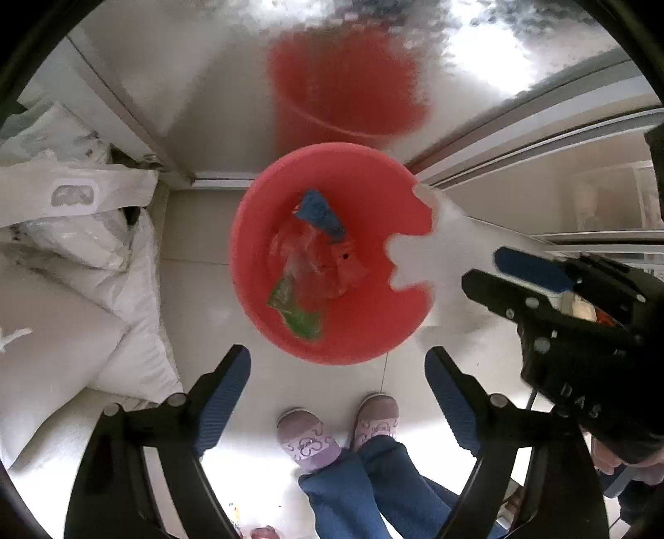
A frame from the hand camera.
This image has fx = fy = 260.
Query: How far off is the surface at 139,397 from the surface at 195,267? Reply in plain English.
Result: The actual distance between the surface at 195,267 and the surface at 139,397 is close to 213 millimeters.
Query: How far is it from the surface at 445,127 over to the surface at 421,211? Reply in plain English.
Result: The segment joining the surface at 445,127 and the surface at 421,211 has a length of 85 millimeters.
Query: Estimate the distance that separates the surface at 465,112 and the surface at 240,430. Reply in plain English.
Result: The estimated distance from the surface at 240,430 to the surface at 465,112 is 542 millimeters.
